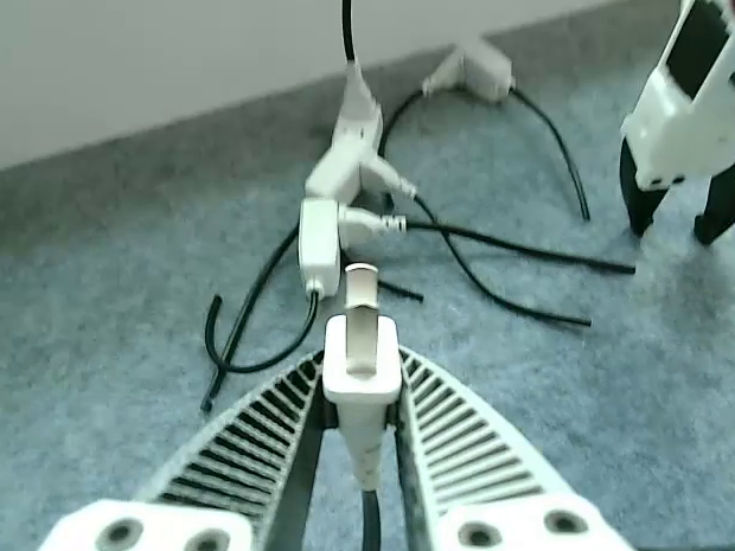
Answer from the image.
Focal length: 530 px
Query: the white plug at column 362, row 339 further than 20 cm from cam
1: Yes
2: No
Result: 2
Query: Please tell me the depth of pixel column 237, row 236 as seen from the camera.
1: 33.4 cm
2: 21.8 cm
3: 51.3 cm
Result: 1
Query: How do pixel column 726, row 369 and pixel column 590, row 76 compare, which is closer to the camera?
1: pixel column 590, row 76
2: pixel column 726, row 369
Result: 2
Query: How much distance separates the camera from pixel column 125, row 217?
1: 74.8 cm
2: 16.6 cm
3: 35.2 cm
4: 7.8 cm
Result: 3
